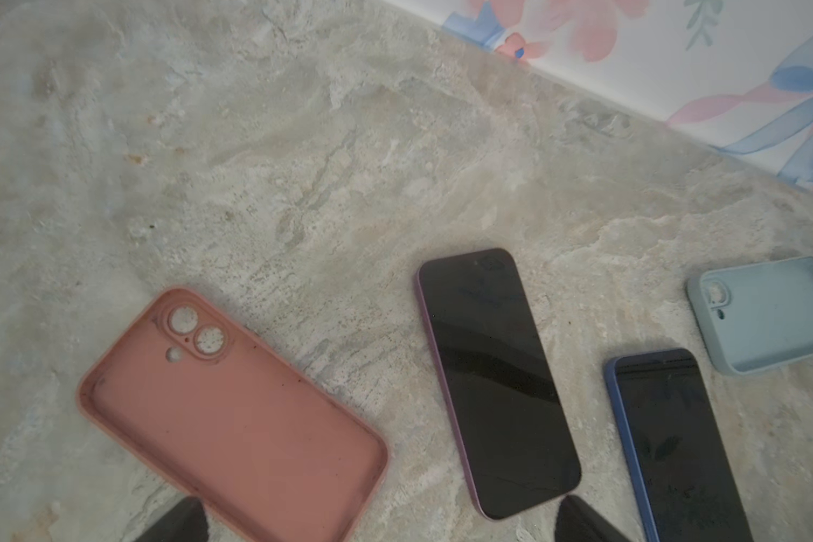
[request] If this photo were flipped top-to-bottom, on which side of centre would the salmon-pink silicone phone case at (222, 417) be: right or left?
1: left
2: right
[reply] 1: left
[request] To move the view from the purple phone at (516, 449) over to the blue-edged phone at (686, 491), should the camera pan left or right?
1: left
2: right
[reply] 2: right
[request] Would the blue-edged phone at (686, 491) survive a crop that discards everything to the left of the gripper?
1: no
2: yes
[reply] 2: yes
[request] Relative to the purple phone at (516, 449), which way, left or right in the camera view, is the gripper's sideways misalignment?
1: left
2: right
[reply] 1: left
